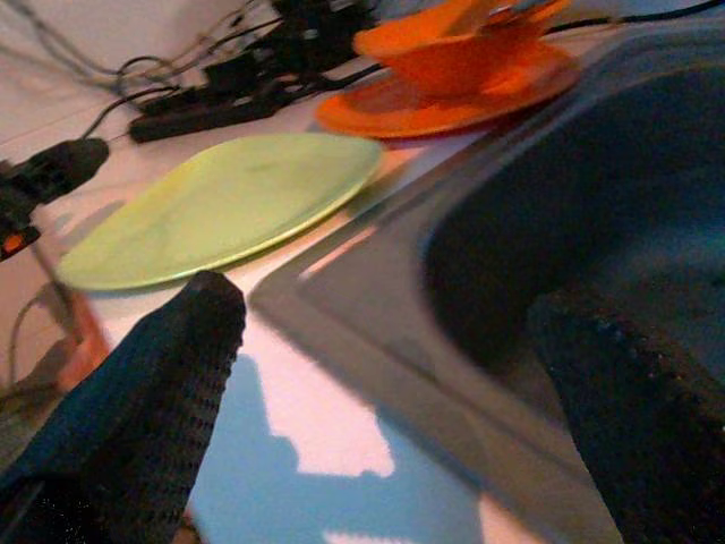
Between the green plate near (227,203) and pixel (432,102), the greater distance from the camera belongs to pixel (432,102).
In this image, the depth of pixel (375,376) is roughly 172 mm.
Ranking pixel (552,343) and pixel (474,76) by depth, the farther comes out as pixel (474,76).
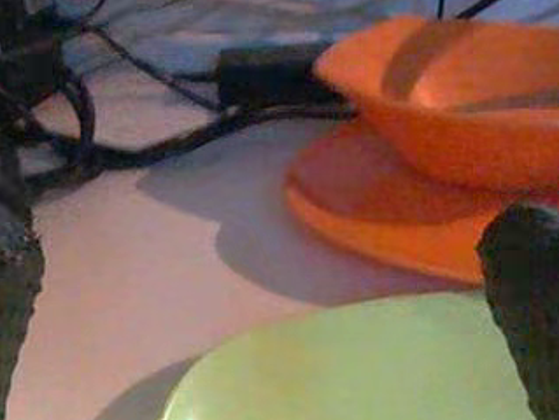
Between pixel (440,7) and pixel (205,307), the greater distance from the camera belongs to pixel (440,7).
In this image, the depth of pixel (120,18) is roughly 563 mm.
Ranking pixel (167,84) and pixel (121,205) by depth, the farther comes out as pixel (167,84).
